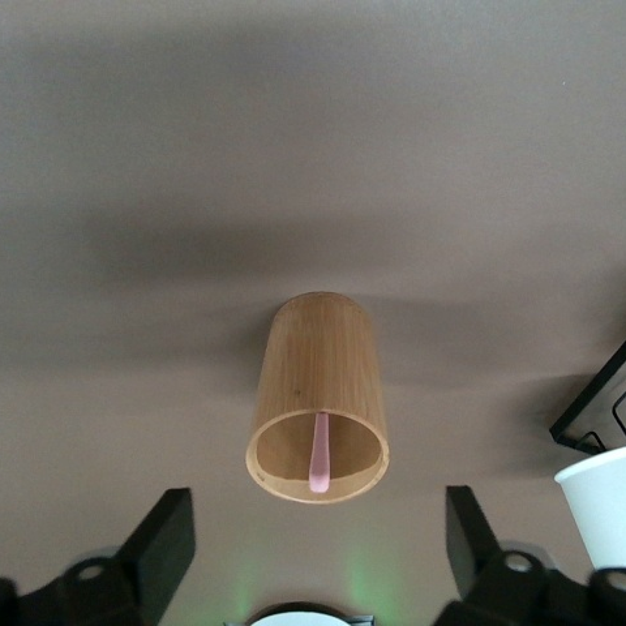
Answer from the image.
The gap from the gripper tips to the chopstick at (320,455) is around 5.2 in.
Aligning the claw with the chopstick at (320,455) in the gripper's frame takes 0.3 in to the left and 1.4 in down.
